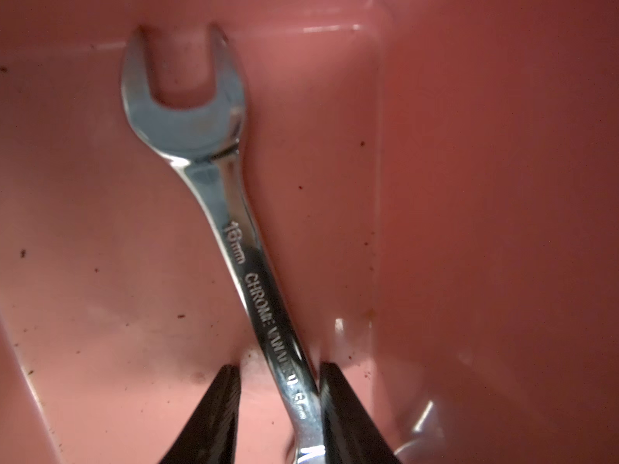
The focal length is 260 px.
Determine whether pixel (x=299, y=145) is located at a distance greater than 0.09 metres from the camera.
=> no
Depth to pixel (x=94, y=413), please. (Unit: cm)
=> Pixel (x=94, y=413) sits about 9.1 centimetres away.
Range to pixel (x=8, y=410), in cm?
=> 7.8 centimetres or so.
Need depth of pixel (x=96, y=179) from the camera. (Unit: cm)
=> Maybe 6.9 centimetres.
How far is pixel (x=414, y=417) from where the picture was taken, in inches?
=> About 3.6 inches.
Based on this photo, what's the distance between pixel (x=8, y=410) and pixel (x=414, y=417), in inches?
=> Roughly 5.4 inches.
